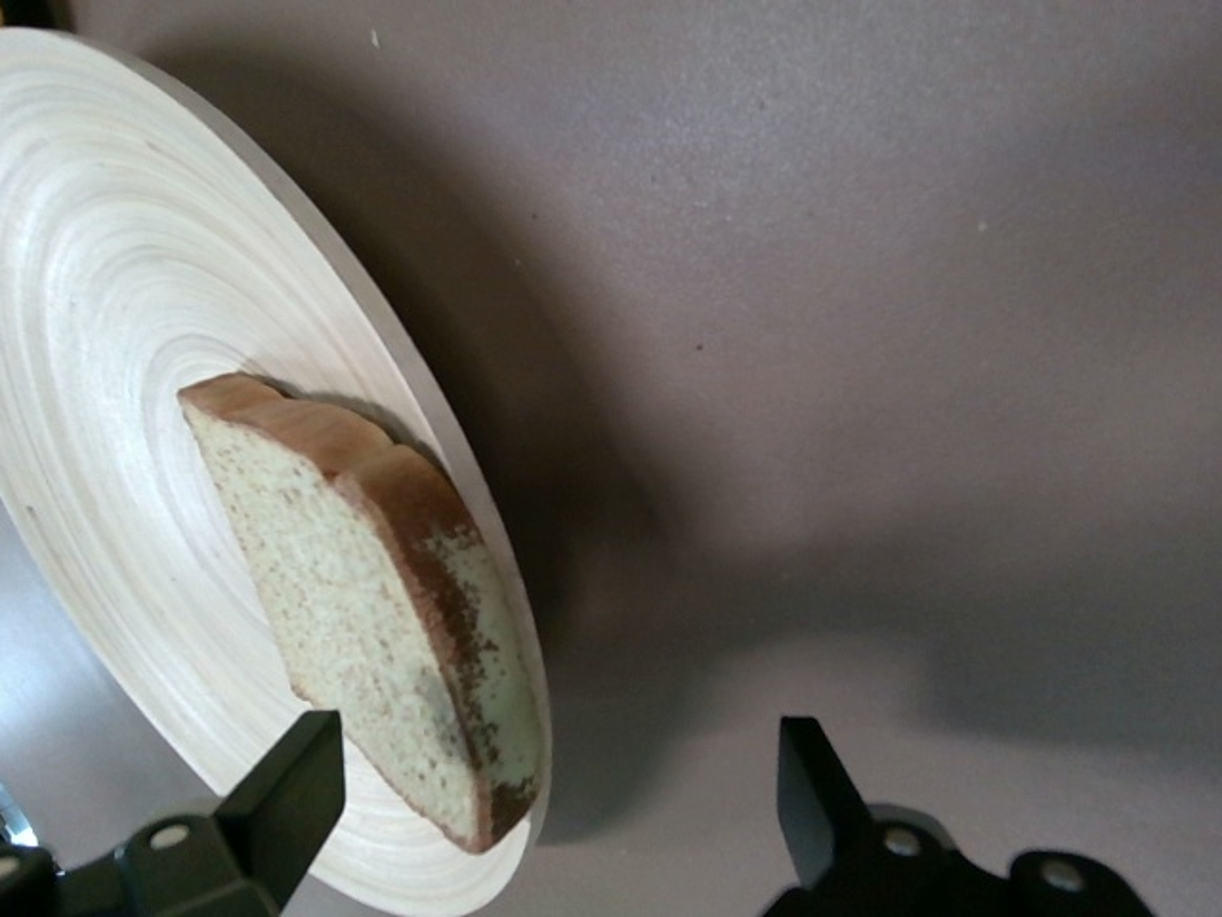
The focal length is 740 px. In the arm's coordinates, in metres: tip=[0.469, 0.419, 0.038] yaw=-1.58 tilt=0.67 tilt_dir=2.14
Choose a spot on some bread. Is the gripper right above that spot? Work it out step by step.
Bread: at (379, 587)
Spot straight below the gripper: (653, 636)
Gap right in the image ≈ -0.036 m
Gap up in the image ≈ 0.034 m
Image right, in the arm's axes = (cos(yaw), sin(yaw)) = (cos(-1.58), sin(-1.58)) = (-0.009, -1.000)
Image up, in the arm's axes = (-sin(yaw), cos(yaw)) = (1.000, -0.009)
Move = gap right × image right + gap up × image up = -0.036 × (-0.009, -1.000) + 0.034 × (1.000, -0.009) = (0.034, 0.036) m
Goal = tip + move = (0.469, 0.419) + (0.034, 0.036) = (0.503, 0.455) m
Distance to move = √(0.034² + 0.036²) = 0.050 m
Lined up (within 0.02 m)? 0.050 ≥ 0.02, so no
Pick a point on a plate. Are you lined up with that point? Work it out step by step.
Plate: at (167, 262)
Spot straight below the gripper: (653, 636)
Gap right in the image ≈ -0.149 m
Gap up in the image ≈ 0.085 m
Image right, in the arm's axes = (cos(yaw), sin(yaw)) = (cos(-1.58), sin(-1.58)) = (-0.009, -1.000)
Image up, in the arm's axes = (-sin(yaw), cos(yaw)) = (1.000, -0.009)
Move = gap right × image right + gap up × image up = -0.149 × (-0.009, -1.000) + 0.085 × (1.000, -0.009) = (0.086, 0.148) m
Goal = tip + move = (0.469, 0.419) + (0.086, 0.148) = (0.555, 0.567) m
Distance to move = √(0.086² + 0.148²) = 0.171 m
Lined up (within 0.02 m)? 0.171 ≥ 0.02, so no
